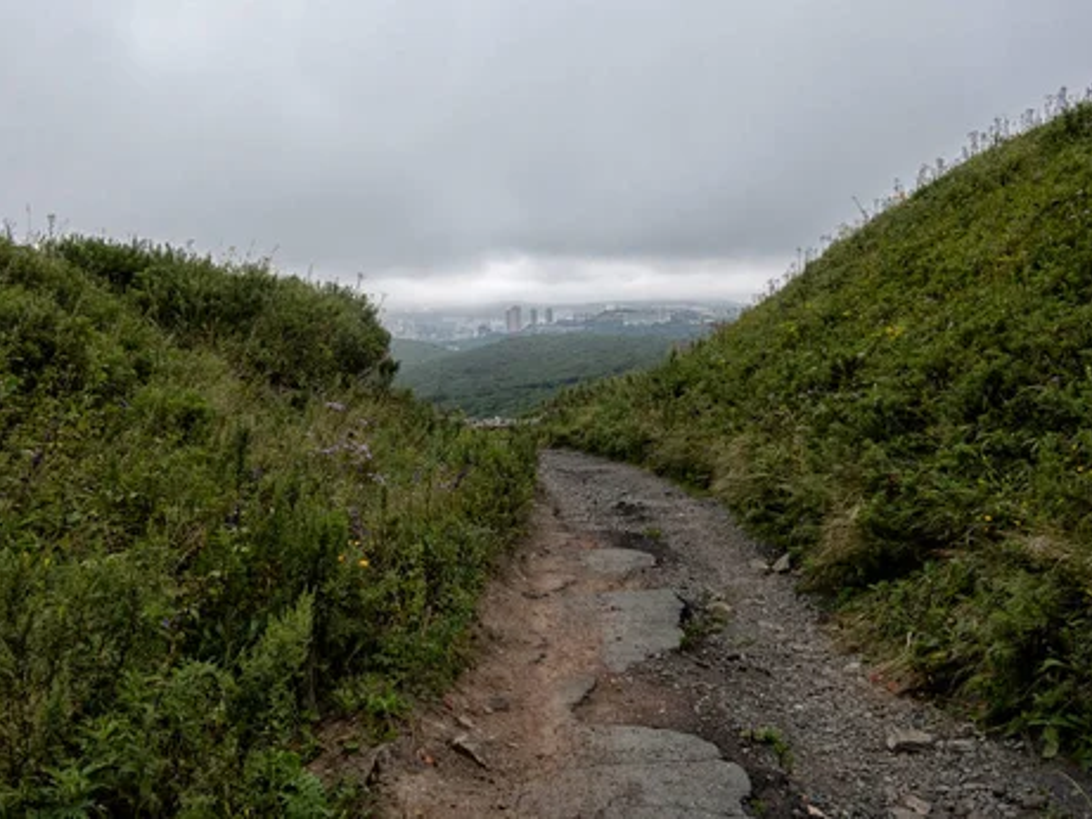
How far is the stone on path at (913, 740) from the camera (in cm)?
423.4
